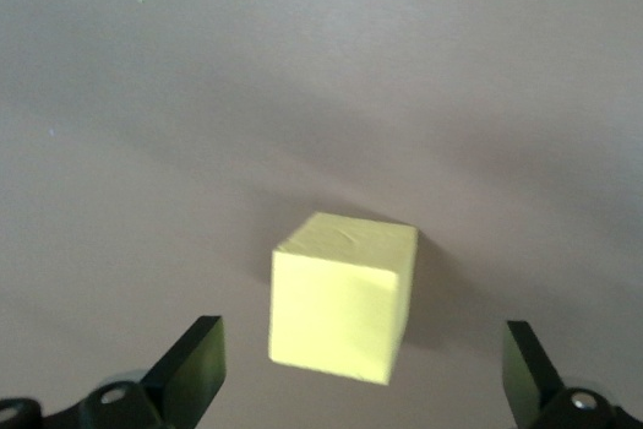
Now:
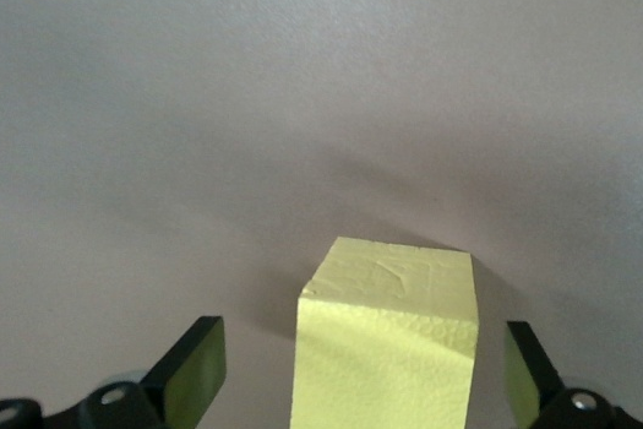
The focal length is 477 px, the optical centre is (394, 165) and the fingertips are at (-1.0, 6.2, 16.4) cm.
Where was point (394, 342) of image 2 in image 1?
[340, 284]
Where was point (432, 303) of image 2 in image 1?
[371, 259]
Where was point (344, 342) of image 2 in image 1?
[305, 284]
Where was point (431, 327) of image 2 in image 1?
[367, 276]
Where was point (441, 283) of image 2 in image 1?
[383, 247]
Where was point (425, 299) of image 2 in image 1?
[366, 257]
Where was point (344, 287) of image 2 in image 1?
[309, 246]
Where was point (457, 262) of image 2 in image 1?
[402, 233]
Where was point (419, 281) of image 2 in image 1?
[366, 244]
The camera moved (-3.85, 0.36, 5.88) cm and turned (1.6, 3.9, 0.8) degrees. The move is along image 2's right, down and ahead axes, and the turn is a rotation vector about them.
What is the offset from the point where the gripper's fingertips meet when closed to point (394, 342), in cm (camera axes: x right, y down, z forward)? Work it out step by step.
Same point in image 1: (340, 284)
Lens distortion: small
With the camera's turn undone = (340, 284) rotated by (-1.6, -3.9, -0.8) degrees = (308, 301)
Disparity in x = 308 − 394 = -86 px
Pixels from centre = 308 − 394 = -86 px
Depth = (focal length × move right − pixels from centre × move ahead) ÷ disparity = (477 × (-3.85) − (-86) × 5.88) ÷ (-86) = (-1836.45 − (-505.68)) ÷ (-86) = -1330.77 ÷ (-86) = 15.5 cm
Right of the camera = (x − centre x) × depth ÷ focal length = (394 − 394) × 15.5 ÷ 477 = 0.0 cm
Down from the camera = (y − centre y) × depth ÷ focal length = (342 − 165) × 15.5 ÷ 477 = 5.8 cm
Offset = (right, down, depth) − fingertips = (0.0, 5.8, 15.5) − (-1.0, 6.2, 16.4) = (1.0, -0.4, -0.9) cm
If I closed now, would that point be between the fingertips? yes
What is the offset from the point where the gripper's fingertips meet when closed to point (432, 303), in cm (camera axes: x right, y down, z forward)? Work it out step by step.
Same point in image 1: (371, 259)
Lens distortion: small
With the camera's turn undone = (371, 259) rotated by (-1.6, -3.9, -0.8) degrees = (339, 274)
Disparity in x = 339 − 432 = -93 px
Pixels from centre = 339 − 394 = -55 px
Depth = (focal length × move right − pixels from centre × move ahead) ÷ disparity = (477 × (-3.85) − (-55) × 5.88) ÷ (-93) = (-1836.45 − (-323.4)) ÷ (-93) = -1513.05 ÷ (-93) = 16.3 cm
Right of the camera = (x − centre x) × depth ÷ focal length = (432 − 394) × 16.3 ÷ 477 = 1.3 cm
Down from the camera = (y − centre y) × depth ÷ focal length = (303 − 165) × 16.3 ÷ 477 = 4.7 cm
Offset = (right, down, depth) − fingertips = (1.3, 4.7, 16.3) − (-1.0, 6.2, 16.4) = (2.3, -1.5, -0.1) cm
If I closed now, would that point be between the fingertips? maybe
